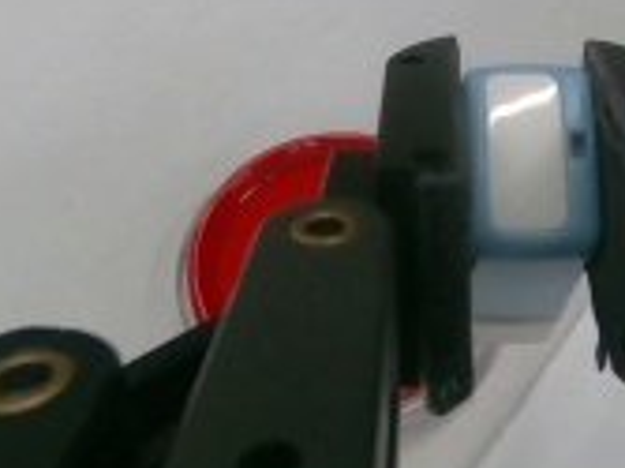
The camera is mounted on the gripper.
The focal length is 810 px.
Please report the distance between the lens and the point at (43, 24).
roughly 0.261 metres
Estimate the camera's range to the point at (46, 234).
roughly 0.223 metres
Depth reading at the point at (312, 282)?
roughly 0.074 metres
